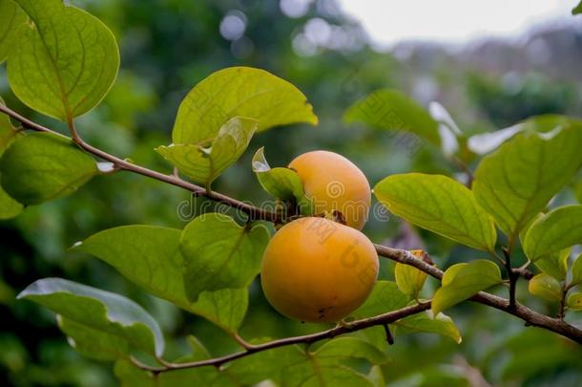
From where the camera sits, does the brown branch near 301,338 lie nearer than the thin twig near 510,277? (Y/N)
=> N
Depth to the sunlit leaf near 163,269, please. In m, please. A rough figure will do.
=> 0.62 m
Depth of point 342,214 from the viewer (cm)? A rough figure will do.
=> 53 cm
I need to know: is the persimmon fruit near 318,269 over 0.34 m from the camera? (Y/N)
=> Y
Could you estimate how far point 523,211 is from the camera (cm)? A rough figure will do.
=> 49 cm
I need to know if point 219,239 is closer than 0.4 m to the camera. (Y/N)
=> N
